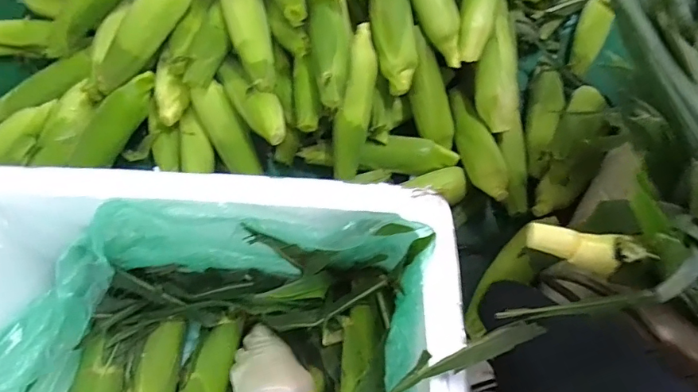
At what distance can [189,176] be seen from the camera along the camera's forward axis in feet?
1.334

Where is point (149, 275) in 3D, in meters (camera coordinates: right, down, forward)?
(-0.247, 0.099, 0.568)

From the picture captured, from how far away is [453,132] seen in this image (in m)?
0.738

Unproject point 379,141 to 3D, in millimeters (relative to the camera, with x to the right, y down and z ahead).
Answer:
(48, -85, 712)

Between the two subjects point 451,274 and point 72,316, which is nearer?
point 451,274

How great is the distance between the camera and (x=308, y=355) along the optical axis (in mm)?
551

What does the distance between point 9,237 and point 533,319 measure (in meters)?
0.471

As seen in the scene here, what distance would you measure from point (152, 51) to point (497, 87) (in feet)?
1.689

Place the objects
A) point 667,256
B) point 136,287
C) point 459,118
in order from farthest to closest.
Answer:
1. point 459,118
2. point 136,287
3. point 667,256

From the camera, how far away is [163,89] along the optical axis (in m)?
0.697

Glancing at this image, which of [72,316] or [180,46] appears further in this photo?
[180,46]

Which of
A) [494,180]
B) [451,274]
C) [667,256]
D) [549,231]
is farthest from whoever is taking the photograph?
[494,180]

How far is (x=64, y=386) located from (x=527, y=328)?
0.524m

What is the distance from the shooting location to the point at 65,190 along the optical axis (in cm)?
39.3

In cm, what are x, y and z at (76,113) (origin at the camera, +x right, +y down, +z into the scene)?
(-43.0, -13.1, 72.3)

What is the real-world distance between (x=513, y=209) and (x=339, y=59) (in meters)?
0.344

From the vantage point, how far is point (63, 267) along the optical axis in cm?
43.4

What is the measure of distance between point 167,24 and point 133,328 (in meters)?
0.430

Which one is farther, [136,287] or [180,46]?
[180,46]

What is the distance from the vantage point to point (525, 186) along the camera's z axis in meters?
0.709

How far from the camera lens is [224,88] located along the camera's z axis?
2.291 feet

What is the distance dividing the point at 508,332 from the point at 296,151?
49.9cm

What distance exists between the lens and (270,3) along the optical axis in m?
0.683
